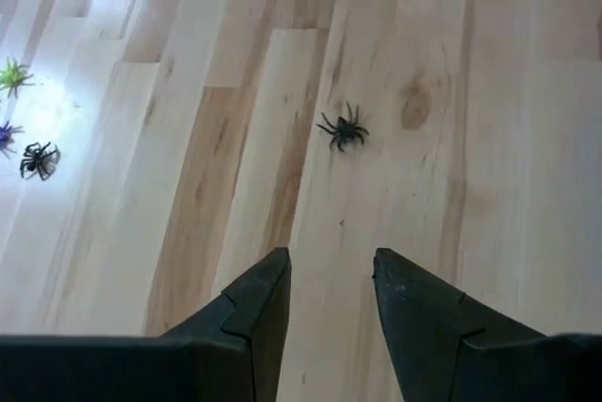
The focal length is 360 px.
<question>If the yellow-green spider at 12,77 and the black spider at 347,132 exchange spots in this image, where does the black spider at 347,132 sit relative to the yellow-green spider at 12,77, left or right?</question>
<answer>left</answer>
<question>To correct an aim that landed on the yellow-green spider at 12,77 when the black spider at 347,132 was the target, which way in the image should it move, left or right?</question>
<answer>right</answer>
